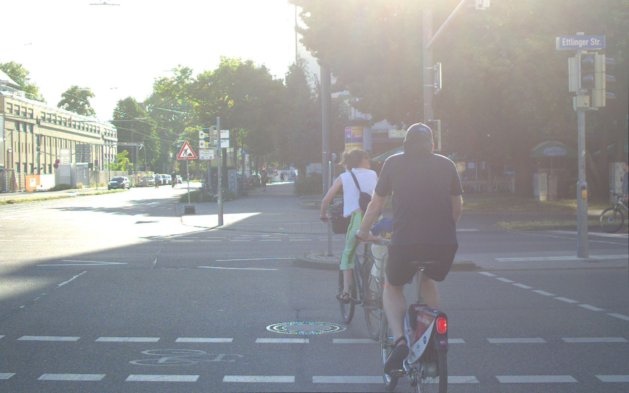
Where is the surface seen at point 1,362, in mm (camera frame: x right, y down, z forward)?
(-2466, 1341, 8896)

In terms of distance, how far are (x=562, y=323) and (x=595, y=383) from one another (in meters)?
3.03

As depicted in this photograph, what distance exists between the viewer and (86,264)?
1787 cm

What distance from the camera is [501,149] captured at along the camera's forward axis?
1594 inches

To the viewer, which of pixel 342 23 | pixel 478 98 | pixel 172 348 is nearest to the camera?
pixel 172 348

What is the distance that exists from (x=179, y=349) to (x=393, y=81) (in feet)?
94.1

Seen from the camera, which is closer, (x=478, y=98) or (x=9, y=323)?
(x=9, y=323)

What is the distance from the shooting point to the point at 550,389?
796 centimetres

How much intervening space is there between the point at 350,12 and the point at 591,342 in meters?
30.0

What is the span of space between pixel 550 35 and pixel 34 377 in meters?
28.6

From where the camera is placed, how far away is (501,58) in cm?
3602

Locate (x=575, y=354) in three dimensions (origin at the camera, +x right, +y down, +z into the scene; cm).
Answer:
(221, 135, 946)

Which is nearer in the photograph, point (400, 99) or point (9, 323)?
point (9, 323)

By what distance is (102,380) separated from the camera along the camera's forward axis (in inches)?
323

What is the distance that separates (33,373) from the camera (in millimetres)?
8592

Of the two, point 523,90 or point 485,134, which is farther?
point 485,134

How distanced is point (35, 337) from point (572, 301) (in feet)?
19.9

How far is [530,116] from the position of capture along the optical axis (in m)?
40.3

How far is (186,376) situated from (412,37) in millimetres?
30033

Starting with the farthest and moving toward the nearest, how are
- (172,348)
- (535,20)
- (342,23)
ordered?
(342,23), (535,20), (172,348)

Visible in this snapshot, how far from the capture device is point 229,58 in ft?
229

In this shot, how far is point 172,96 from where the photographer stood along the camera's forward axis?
232 ft

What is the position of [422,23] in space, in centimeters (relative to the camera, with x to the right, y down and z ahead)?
(353, -542, 3616)
